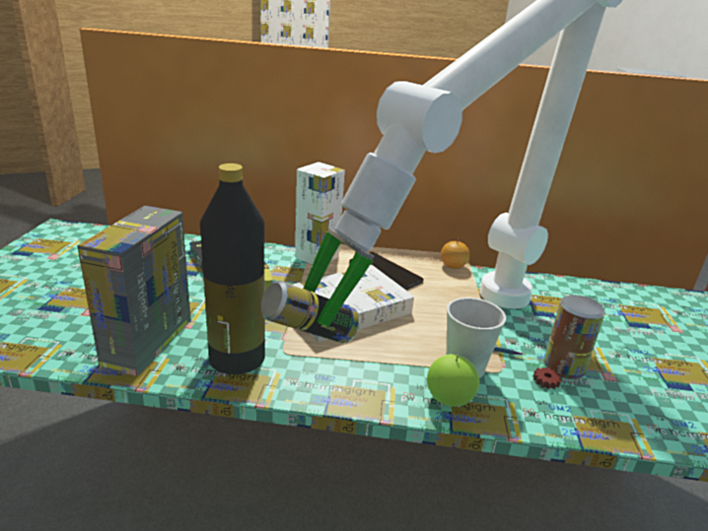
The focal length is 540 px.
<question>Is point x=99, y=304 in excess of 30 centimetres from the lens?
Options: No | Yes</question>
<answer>Yes</answer>
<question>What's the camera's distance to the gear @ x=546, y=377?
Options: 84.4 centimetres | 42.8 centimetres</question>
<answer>84.4 centimetres</answer>
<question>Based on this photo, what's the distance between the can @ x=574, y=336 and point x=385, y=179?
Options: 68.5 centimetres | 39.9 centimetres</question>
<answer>39.9 centimetres</answer>
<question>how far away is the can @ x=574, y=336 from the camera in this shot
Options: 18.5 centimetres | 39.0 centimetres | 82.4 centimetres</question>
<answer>82.4 centimetres</answer>
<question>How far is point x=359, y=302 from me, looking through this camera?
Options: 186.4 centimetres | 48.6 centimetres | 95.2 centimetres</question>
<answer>95.2 centimetres</answer>
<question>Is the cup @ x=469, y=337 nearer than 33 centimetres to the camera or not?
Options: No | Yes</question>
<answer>No</answer>
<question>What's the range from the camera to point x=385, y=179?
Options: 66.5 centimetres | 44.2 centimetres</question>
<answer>66.5 centimetres</answer>
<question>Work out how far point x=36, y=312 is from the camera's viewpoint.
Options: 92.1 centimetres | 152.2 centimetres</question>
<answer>92.1 centimetres</answer>
